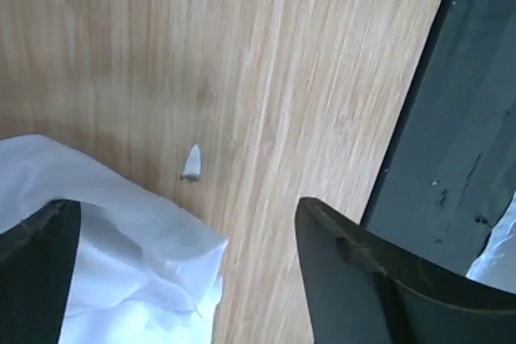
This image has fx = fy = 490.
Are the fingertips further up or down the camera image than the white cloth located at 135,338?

up

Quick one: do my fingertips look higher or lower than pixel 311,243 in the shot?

higher

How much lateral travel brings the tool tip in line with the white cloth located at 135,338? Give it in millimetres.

23 millimetres left

